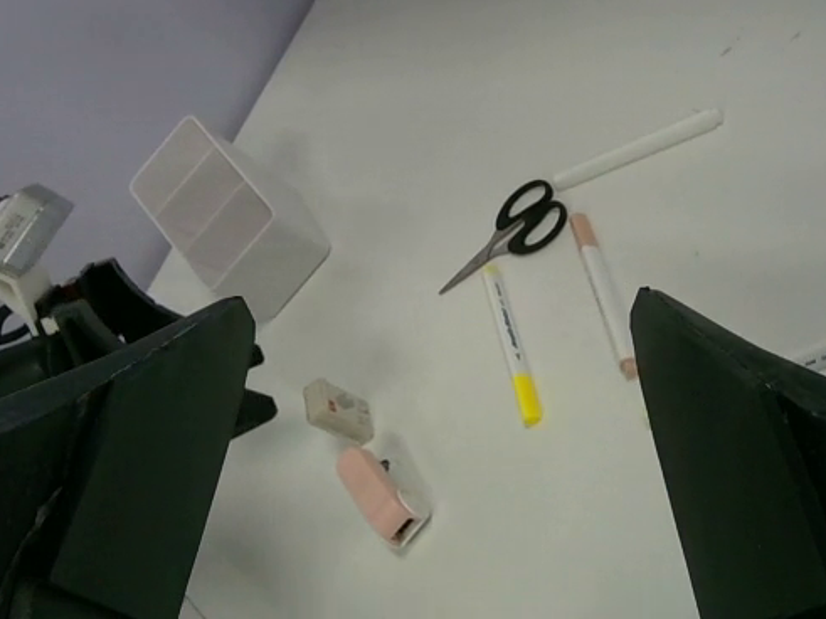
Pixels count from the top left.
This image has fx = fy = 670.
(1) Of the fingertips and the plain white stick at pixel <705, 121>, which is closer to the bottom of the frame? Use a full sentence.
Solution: The fingertips are nearer the bottom of the frame than the plain white stick at pixel <705, 121>.
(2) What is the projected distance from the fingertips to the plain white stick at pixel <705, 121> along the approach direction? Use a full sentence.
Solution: For the fingertips to be even with the plain white stick at pixel <705, 121>, the arm must advance 240 mm.
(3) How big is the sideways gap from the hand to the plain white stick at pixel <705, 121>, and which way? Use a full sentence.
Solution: With respect to the gripper tips, the lateral displacement of the plain white stick at pixel <705, 121> is 162 mm right.
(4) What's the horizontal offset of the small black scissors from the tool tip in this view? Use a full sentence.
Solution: The left/right displacement of the small black scissors relative to the tool tip is 44 mm right.
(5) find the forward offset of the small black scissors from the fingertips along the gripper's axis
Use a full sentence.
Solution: The axial distance from the jaws to the small black scissors is 227 mm.
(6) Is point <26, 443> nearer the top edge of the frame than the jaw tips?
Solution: No.
